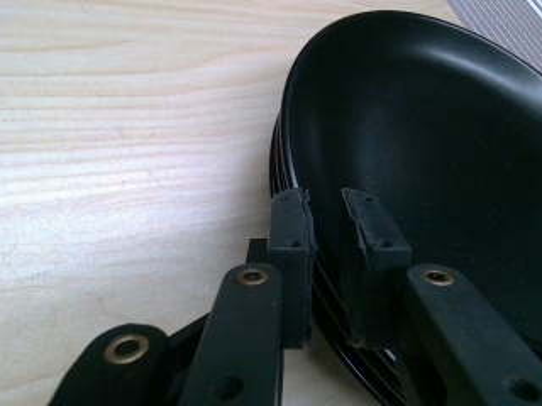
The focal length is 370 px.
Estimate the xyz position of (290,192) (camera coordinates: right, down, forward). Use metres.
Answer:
(0.005, -0.003, 0.101)

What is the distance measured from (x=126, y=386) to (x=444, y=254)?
0.157 metres

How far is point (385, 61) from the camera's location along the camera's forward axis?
19.7 cm

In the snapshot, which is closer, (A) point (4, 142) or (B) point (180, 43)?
(A) point (4, 142)

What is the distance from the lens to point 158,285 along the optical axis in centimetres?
13.8

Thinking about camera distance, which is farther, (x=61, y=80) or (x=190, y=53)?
(x=190, y=53)

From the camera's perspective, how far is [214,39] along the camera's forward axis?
21.1cm

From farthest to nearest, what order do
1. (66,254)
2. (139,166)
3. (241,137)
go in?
1. (241,137)
2. (139,166)
3. (66,254)

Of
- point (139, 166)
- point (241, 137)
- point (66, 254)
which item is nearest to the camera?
point (66, 254)

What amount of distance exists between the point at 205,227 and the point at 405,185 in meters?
0.100

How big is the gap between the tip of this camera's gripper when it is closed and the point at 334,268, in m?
0.014

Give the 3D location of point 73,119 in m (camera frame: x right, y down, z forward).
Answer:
(-0.083, -0.035, 0.159)

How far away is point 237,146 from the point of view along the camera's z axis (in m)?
0.180

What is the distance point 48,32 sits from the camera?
0.177m

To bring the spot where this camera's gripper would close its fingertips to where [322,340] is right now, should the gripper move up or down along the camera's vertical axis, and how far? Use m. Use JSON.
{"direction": "down", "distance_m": 0.047}

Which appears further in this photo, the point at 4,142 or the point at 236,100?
the point at 236,100

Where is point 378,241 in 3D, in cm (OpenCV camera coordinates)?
(2.3, 0.8, 7.7)

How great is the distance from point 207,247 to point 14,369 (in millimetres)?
71

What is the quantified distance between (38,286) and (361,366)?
0.351 feet

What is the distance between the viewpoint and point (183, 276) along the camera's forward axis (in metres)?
0.143

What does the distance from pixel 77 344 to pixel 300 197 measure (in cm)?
8.8

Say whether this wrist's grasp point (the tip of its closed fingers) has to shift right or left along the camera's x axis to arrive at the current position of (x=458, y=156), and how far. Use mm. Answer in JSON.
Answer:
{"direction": "right", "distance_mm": 89}

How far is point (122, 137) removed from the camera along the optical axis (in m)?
0.163

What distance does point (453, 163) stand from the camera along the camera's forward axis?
0.198 m

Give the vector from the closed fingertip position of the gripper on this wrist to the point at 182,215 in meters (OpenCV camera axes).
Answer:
(-0.052, -0.002, 0.041)

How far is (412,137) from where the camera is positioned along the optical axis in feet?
0.638

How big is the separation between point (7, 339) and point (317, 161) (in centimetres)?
12.6
